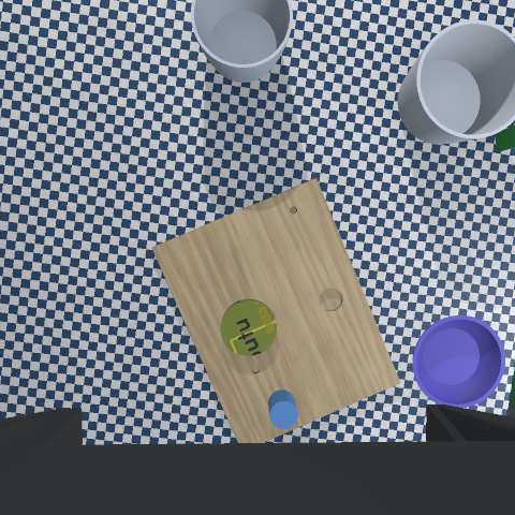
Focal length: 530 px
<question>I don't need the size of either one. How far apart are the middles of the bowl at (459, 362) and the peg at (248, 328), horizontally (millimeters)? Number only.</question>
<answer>189</answer>
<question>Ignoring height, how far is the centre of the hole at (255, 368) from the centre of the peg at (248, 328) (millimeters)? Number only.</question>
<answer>39</answer>
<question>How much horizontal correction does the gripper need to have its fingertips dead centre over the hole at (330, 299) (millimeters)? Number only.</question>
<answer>76</answer>
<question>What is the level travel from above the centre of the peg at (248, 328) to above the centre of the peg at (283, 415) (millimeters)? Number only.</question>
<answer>77</answer>
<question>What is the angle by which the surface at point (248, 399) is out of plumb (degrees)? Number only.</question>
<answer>90</answer>
